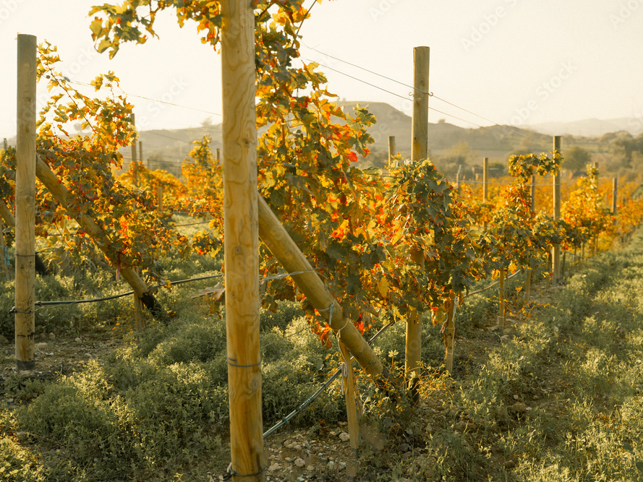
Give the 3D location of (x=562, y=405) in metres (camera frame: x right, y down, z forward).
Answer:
(2.51, 1.71, 4.39)

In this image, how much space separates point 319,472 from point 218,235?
198 cm

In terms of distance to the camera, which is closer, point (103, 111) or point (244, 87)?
point (244, 87)

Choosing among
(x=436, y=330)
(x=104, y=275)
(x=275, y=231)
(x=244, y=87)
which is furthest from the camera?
(x=104, y=275)

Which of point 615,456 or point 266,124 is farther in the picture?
point 615,456

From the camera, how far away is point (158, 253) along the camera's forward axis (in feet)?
20.0

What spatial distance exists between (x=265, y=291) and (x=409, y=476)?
5.93ft

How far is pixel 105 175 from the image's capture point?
18.2ft

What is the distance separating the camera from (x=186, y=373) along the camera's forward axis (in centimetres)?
438

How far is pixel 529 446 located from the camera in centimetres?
346

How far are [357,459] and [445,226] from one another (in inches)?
84.5

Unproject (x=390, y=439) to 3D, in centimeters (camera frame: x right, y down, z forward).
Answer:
(58, 166, 357)

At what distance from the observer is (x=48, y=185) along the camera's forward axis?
512 cm

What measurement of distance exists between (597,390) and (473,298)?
3135mm

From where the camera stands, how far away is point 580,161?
76.0m

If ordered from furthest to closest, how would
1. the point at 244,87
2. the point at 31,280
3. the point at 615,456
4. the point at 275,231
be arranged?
the point at 31,280 > the point at 615,456 > the point at 275,231 > the point at 244,87

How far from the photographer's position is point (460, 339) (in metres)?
6.18

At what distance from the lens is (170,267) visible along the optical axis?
9.56 metres

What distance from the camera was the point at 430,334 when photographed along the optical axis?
585 centimetres

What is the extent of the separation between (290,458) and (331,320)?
1.39 m

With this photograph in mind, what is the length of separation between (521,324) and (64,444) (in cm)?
591

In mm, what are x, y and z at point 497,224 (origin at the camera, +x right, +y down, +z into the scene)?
(2600, -245, 6241)
